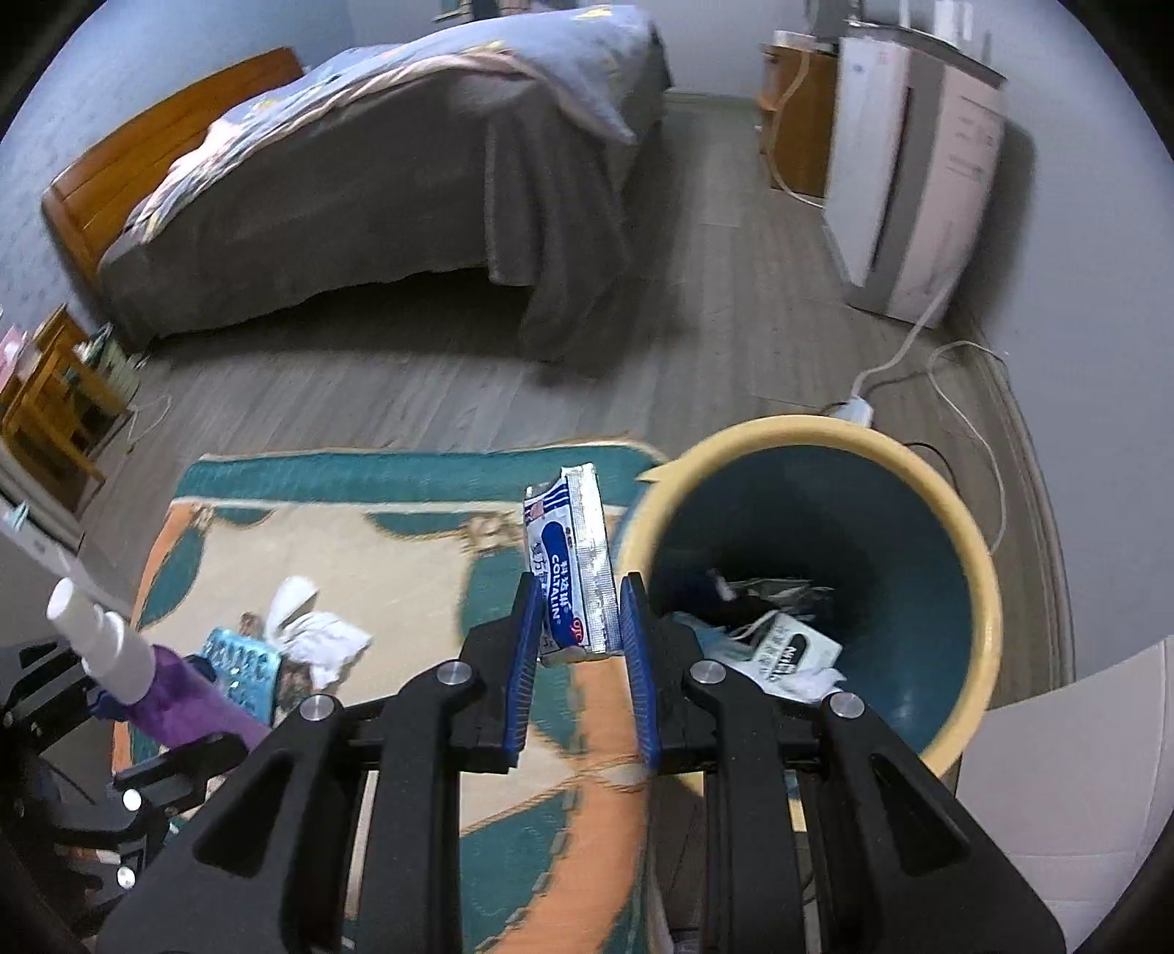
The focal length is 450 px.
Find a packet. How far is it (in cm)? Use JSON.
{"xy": [573, 573], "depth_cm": 11.9}
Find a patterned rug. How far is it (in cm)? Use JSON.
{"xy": [353, 551], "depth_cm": 30.1}
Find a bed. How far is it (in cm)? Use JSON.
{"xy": [412, 213], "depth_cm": 59.1}
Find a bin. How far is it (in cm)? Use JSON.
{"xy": [954, 544], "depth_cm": 22.8}
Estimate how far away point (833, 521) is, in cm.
32.4
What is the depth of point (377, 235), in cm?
63.7
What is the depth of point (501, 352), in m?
0.752
